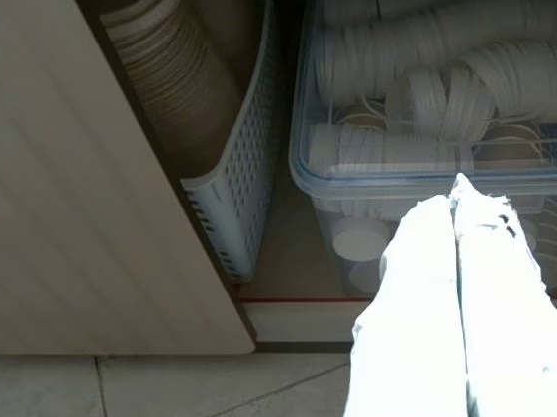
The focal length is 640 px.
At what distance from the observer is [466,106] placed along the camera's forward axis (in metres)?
0.60

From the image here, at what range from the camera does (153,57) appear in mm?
580

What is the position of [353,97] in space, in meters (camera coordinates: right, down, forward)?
(0.077, -0.112, 0.647)

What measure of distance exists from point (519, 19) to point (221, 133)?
336mm

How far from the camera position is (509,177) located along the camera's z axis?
0.52 metres

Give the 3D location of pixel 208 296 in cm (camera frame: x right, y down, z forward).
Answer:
(-6.6, 8.8, 64.9)

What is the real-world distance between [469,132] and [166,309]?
355 millimetres

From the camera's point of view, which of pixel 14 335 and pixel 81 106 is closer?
pixel 81 106

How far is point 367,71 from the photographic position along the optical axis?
655mm

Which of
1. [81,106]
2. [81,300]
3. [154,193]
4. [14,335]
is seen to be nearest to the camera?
[81,106]

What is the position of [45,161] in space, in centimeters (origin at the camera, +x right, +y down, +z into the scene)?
(-16.4, -3.3, 50.3)

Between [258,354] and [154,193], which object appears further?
[258,354]

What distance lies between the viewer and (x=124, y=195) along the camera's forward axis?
0.53 meters

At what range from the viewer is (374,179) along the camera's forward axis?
55.1cm

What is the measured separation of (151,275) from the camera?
627 millimetres

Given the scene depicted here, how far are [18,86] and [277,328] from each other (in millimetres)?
402

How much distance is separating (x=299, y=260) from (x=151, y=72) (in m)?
0.28

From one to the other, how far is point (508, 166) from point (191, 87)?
30.0cm

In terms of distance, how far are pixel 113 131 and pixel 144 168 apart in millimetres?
39

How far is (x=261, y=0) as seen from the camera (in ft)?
2.52

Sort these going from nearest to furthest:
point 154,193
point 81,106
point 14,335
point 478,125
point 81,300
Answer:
point 81,106
point 154,193
point 478,125
point 81,300
point 14,335

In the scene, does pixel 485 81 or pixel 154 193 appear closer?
pixel 154 193

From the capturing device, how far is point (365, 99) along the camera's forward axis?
64.7 cm
